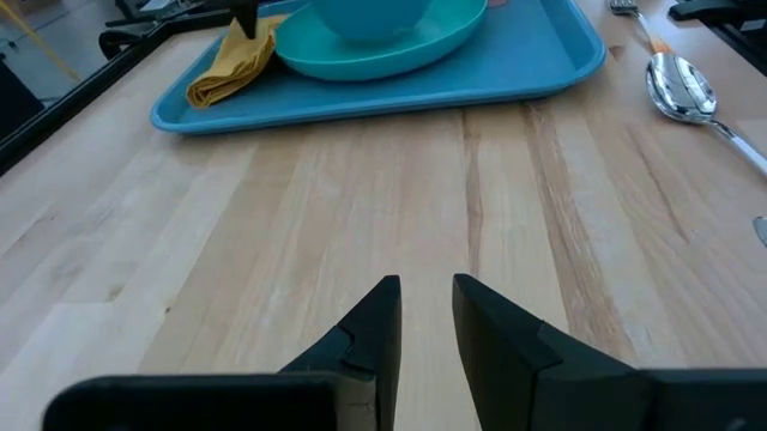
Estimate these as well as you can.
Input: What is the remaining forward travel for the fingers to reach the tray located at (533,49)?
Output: 33.1 centimeters
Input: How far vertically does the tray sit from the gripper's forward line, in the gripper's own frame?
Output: up by 8.5 centimeters
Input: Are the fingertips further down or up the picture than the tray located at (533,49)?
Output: down
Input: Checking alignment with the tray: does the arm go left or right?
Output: right
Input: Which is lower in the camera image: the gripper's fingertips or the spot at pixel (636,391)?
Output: the spot at pixel (636,391)
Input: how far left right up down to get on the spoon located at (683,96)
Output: right by 20.6 centimeters / up by 4.5 centimeters
